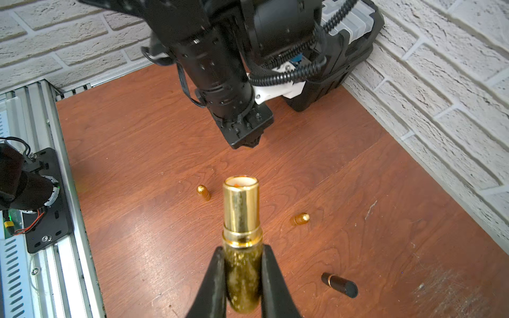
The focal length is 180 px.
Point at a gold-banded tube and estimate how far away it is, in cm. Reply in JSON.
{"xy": [242, 234], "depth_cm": 7.1}
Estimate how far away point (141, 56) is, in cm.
55.6
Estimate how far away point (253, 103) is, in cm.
22.5
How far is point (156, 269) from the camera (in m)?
0.331
